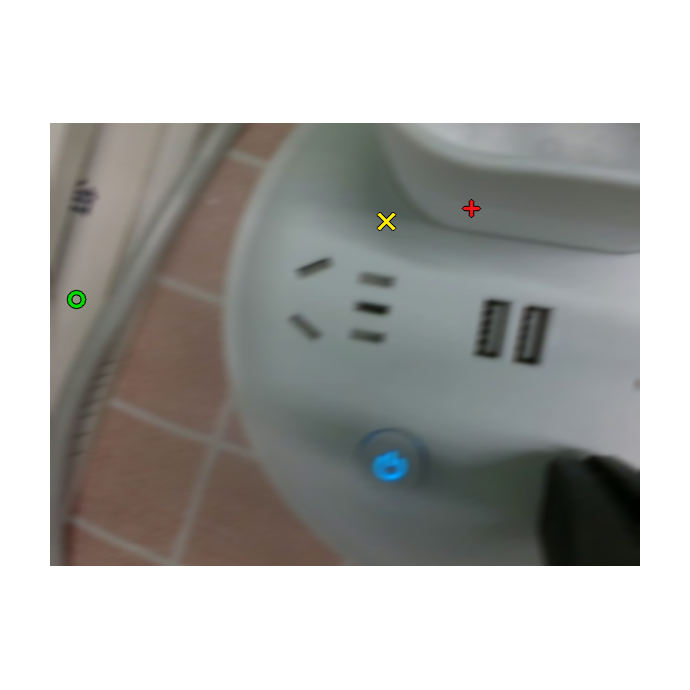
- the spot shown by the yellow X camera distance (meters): 0.121
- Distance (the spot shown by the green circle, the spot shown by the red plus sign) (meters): 0.118
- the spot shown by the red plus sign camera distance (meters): 0.094
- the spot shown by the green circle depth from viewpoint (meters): 0.162
